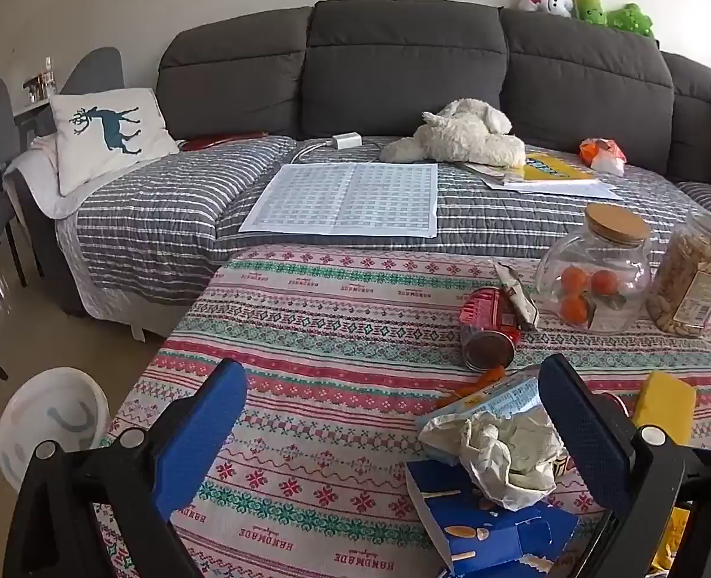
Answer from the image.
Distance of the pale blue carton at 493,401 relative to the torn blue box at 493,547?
10.7 cm.
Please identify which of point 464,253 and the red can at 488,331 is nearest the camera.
The red can at 488,331.
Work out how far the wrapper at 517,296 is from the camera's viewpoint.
34.0 cm.
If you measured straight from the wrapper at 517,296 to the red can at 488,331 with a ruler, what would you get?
6.2 cm.
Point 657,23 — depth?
65.4 cm.
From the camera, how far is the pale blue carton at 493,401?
23.5 cm.
